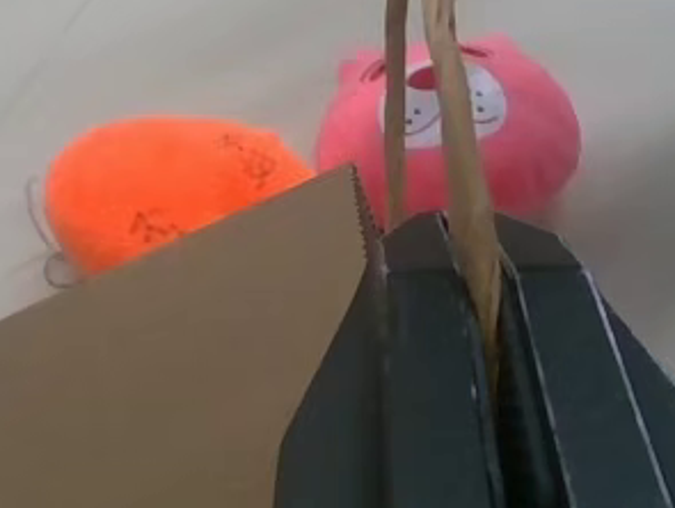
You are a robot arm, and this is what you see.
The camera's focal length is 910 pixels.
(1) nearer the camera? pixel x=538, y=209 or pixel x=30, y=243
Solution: pixel x=538, y=209
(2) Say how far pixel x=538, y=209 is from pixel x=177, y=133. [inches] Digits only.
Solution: 5.2
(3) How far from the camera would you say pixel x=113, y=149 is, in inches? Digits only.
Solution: 12.6
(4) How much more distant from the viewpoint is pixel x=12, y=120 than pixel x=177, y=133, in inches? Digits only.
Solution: 3.9
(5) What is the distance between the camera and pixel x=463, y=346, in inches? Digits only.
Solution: 2.7
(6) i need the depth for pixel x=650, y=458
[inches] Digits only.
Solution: 2.4
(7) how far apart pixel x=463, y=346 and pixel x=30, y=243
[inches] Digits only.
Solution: 13.0
